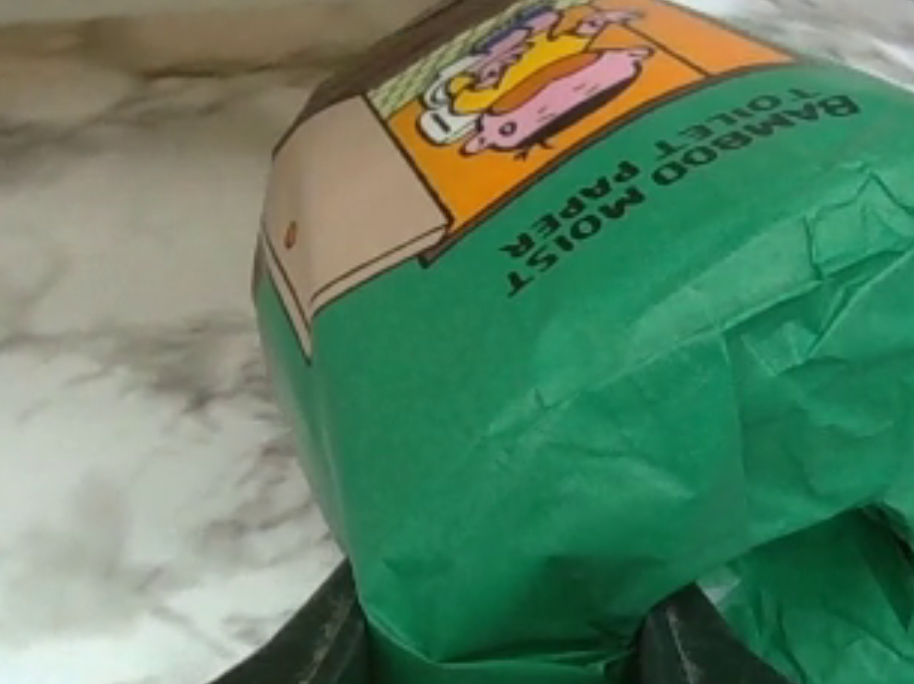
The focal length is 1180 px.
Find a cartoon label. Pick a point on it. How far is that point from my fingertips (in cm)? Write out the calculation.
Where the fingertips would meet: at (518, 574), depth ~ 14.9 cm
Cartoon label: at (401, 165), depth ~ 15.0 cm
Forward = object depth - fingertip depth = 15.0 - 14.9 = 0.1 cm
Right of the fingertips ~ -1.5 cm
Down from the fingertips ~ -5.2 cm
Total distance = sqrt(forward**2 + right**2 + down**2) = sqrt(0.1**2 + (-1.5)**2 + (-5.2)**2) = 5.4 cm
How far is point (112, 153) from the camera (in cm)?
42.0
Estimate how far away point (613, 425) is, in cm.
10.8
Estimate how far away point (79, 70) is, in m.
0.425
